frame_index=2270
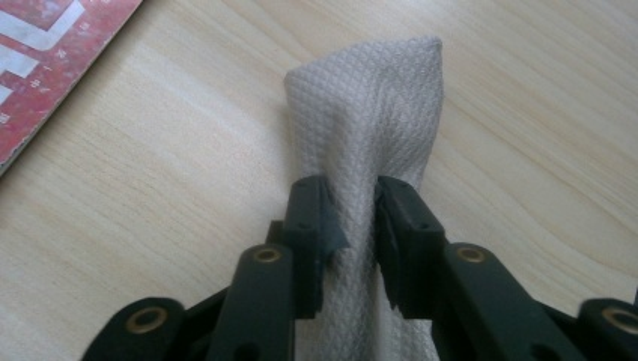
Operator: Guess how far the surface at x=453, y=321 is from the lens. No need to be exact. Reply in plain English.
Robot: The range from the camera to the surface at x=453, y=321 is 0.06 m.
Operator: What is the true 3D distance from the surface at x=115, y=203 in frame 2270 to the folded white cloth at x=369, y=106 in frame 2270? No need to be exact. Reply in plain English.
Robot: Going straight from the surface at x=115, y=203 in frame 2270 to the folded white cloth at x=369, y=106 in frame 2270 covers 0.09 m.
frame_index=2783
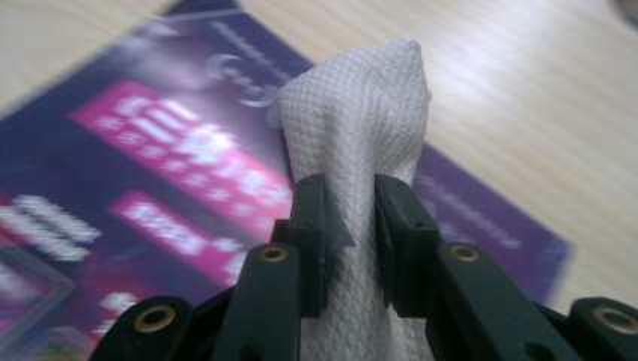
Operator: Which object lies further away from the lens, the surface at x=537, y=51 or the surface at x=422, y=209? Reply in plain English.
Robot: Between the surface at x=537, y=51 and the surface at x=422, y=209, the more distant from the lens is the surface at x=537, y=51.
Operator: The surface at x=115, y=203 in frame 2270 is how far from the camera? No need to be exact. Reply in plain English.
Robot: The estimated depth of the surface at x=115, y=203 in frame 2270 from the camera is 0.11 m.
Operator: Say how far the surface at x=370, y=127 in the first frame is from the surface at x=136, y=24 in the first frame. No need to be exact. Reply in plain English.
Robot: In the real scene, the surface at x=370, y=127 in the first frame and the surface at x=136, y=24 in the first frame are separated by 0.10 m, point to point.
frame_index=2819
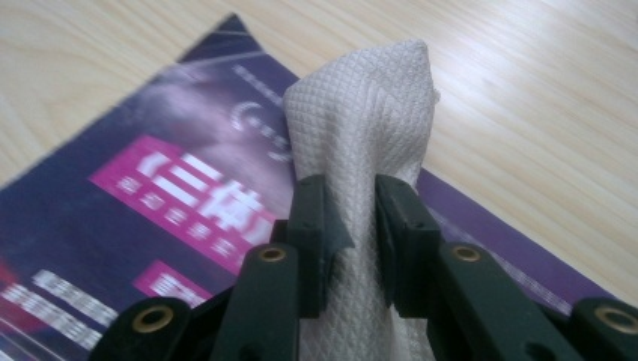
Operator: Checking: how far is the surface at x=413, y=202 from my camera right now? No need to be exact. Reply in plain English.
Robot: The estimated depth of the surface at x=413, y=202 from the camera is 0.08 m.
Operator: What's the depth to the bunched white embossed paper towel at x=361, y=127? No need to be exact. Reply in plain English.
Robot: The estimated depth of the bunched white embossed paper towel at x=361, y=127 from the camera is 0.09 m.
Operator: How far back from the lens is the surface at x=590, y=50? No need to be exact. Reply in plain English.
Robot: From where the picture was taken, the surface at x=590, y=50 is about 0.19 m away.
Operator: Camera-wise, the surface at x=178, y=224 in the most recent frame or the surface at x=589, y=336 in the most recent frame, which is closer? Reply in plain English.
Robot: When the surface at x=178, y=224 in the most recent frame and the surface at x=589, y=336 in the most recent frame are compared by distance to the camera, the closer is the surface at x=589, y=336 in the most recent frame.
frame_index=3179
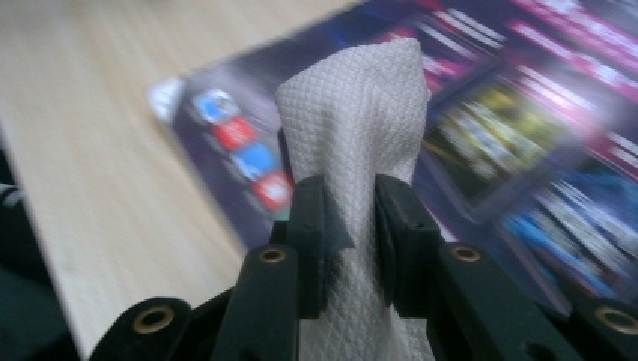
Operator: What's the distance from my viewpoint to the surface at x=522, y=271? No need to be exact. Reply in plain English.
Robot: Seen from the camera, the surface at x=522, y=271 lies at a depth of 0.11 m.
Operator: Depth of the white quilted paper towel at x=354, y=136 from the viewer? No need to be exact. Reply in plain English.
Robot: From the lens, the white quilted paper towel at x=354, y=136 is about 0.09 m away.
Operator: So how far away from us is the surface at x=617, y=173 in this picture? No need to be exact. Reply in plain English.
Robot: In camera coordinates, the surface at x=617, y=173 has a depth of 0.13 m.
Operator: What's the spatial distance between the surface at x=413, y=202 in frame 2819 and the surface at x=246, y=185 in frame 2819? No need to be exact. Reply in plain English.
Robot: The distance separating the surface at x=413, y=202 in frame 2819 and the surface at x=246, y=185 in frame 2819 is roughly 0.06 m.
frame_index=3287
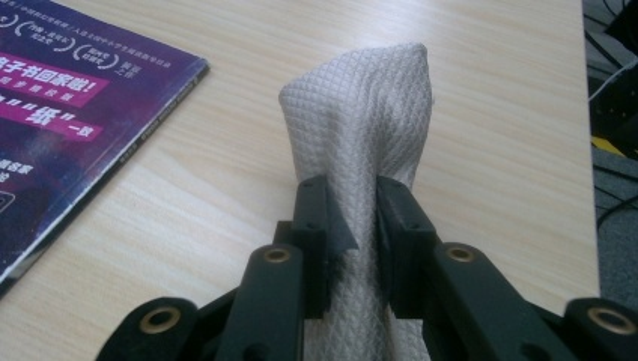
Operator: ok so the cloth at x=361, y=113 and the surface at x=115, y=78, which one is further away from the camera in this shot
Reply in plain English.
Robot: Of the cloth at x=361, y=113 and the surface at x=115, y=78, the one farther from the camera is the surface at x=115, y=78.
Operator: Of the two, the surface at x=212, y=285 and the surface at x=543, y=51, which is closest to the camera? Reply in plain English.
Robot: Out of the surface at x=212, y=285 and the surface at x=543, y=51, closest to the camera is the surface at x=212, y=285.
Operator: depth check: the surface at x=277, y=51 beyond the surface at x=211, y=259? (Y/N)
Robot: Y
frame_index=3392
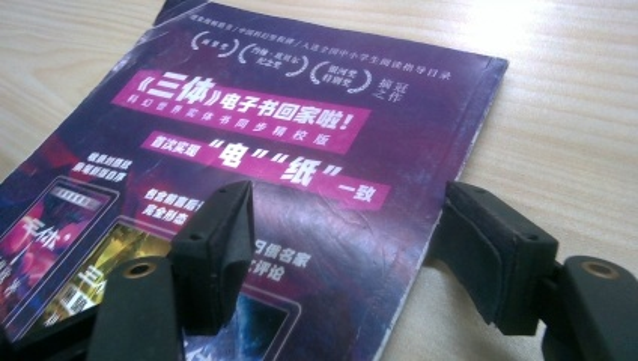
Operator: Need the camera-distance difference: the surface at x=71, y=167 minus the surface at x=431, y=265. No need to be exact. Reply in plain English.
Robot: How much farther the surface at x=71, y=167 is than the surface at x=431, y=265 from the camera: 0.05 m.
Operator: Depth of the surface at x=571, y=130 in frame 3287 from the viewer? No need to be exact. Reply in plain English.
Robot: From the look of it, the surface at x=571, y=130 in frame 3287 is 0.21 m from the camera.
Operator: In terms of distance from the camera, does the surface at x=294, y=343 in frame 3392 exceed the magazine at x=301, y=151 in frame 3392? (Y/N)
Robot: N
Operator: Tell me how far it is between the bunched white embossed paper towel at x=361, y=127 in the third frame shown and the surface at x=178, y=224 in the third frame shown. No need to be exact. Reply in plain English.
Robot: As the crow flies, the bunched white embossed paper towel at x=361, y=127 in the third frame shown to the surface at x=178, y=224 in the third frame shown is 0.07 m.
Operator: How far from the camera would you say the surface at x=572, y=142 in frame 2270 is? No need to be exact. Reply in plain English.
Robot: Looking through the camera, the surface at x=572, y=142 in frame 2270 is about 0.15 m away.
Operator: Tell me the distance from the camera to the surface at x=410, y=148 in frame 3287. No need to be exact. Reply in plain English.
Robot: The range from the camera to the surface at x=410, y=148 in frame 3287 is 0.11 m.
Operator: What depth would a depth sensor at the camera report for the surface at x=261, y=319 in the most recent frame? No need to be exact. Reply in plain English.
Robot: From the lens, the surface at x=261, y=319 in the most recent frame is about 0.10 m away.
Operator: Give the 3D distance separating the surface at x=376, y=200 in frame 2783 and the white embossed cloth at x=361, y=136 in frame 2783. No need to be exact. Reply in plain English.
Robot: Measured in 3D, the distance from the surface at x=376, y=200 in frame 2783 to the white embossed cloth at x=361, y=136 in frame 2783 is 0.02 m.
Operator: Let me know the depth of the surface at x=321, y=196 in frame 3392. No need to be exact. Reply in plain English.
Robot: Seen from the camera, the surface at x=321, y=196 in frame 3392 lies at a depth of 0.12 m.
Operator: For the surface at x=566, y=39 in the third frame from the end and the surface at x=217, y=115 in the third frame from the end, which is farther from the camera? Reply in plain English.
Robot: Between the surface at x=566, y=39 in the third frame from the end and the surface at x=217, y=115 in the third frame from the end, the greater distance from the camera belongs to the surface at x=566, y=39 in the third frame from the end.
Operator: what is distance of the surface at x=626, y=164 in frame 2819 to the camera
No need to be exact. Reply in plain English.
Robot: From where the picture was taken, the surface at x=626, y=164 in frame 2819 is about 0.15 m away.
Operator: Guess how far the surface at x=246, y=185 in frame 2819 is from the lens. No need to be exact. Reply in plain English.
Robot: From the look of it, the surface at x=246, y=185 in frame 2819 is 0.12 m from the camera.
